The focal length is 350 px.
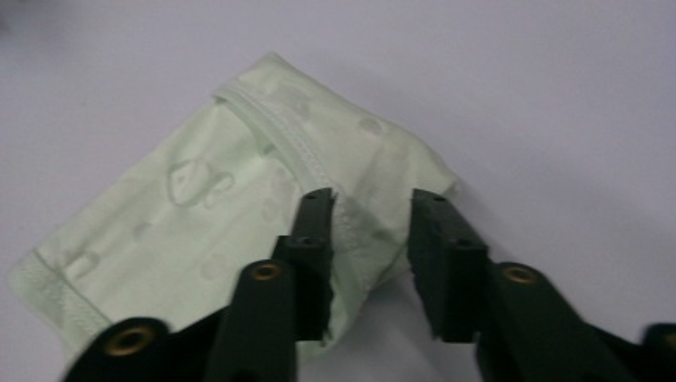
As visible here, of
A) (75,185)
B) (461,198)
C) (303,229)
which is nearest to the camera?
(303,229)

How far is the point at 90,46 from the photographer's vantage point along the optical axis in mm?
213

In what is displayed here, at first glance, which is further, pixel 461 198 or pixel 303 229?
pixel 461 198

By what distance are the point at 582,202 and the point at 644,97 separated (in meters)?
0.061

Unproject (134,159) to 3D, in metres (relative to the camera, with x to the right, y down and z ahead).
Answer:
(-0.095, -0.015, 0.162)

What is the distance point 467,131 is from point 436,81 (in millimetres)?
30

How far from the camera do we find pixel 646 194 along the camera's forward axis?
0.127 meters

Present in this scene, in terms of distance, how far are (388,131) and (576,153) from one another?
0.281ft

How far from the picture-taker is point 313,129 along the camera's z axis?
0.116 metres

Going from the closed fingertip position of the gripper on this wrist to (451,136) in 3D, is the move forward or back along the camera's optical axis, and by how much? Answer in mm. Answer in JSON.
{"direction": "forward", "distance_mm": 36}

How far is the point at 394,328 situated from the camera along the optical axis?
0.119 m

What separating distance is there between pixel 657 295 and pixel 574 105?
79mm

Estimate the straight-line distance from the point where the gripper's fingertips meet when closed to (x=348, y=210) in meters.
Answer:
0.018

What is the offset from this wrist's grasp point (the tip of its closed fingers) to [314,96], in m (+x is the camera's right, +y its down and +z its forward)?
(-0.017, -0.041, 0.014)

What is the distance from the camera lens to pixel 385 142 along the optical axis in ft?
0.343

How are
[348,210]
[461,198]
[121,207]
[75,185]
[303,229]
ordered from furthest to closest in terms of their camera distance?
[75,185], [461,198], [121,207], [348,210], [303,229]

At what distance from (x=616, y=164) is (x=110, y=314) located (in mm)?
183

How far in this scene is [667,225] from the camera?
122 mm

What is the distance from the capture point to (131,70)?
19.2 centimetres

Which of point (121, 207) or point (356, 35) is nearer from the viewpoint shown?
point (121, 207)

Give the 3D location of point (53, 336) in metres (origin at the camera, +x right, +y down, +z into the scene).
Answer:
(-0.110, 0.057, 0.134)

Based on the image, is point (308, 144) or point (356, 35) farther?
point (356, 35)

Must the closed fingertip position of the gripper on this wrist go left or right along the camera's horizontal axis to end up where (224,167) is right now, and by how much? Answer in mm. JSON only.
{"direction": "left", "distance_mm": 48}

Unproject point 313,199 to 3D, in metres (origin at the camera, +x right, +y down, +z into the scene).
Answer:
(-0.006, 0.002, 0.090)

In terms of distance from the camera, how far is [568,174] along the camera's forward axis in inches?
5.32

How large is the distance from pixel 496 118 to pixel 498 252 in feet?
0.196

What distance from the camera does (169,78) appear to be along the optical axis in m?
0.184
